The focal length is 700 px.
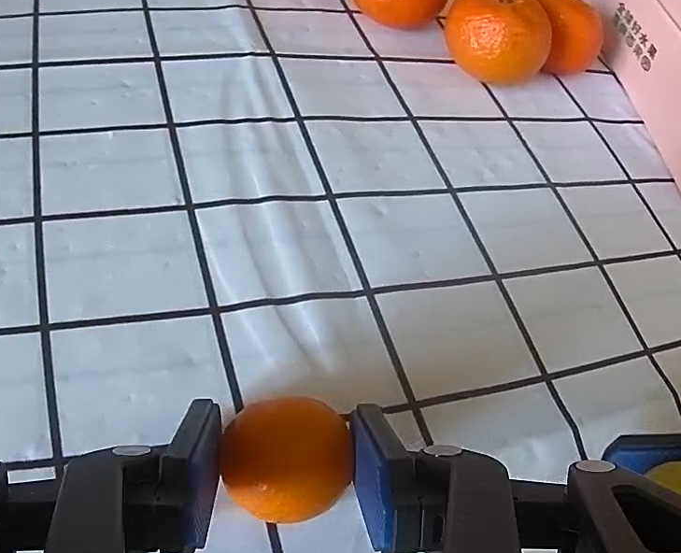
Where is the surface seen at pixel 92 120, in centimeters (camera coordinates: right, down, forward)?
(-8.6, -5.4, 22.8)

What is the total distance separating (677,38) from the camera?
0.293m

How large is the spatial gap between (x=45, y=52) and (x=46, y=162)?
6.3 cm

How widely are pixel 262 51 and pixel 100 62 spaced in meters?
0.067

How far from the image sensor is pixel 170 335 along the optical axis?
0.186 metres

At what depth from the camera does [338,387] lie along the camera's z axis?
189 mm

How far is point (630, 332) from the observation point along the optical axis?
0.761ft

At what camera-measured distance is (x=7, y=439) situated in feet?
0.507

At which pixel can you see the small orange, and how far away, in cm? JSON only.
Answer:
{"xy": [285, 457], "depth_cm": 13.9}

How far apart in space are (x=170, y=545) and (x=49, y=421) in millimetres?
75

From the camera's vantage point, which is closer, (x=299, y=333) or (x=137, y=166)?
(x=299, y=333)

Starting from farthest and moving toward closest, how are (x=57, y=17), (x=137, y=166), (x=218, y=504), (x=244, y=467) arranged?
(x=57, y=17)
(x=137, y=166)
(x=218, y=504)
(x=244, y=467)

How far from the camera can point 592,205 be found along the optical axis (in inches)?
10.61

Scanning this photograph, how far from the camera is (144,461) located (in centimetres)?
10.4

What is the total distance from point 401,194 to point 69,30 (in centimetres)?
14.9

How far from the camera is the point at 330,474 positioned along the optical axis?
14.1cm

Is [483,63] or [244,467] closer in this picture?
[244,467]

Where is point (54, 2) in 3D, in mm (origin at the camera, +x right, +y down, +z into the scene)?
(-122, -118, 266)
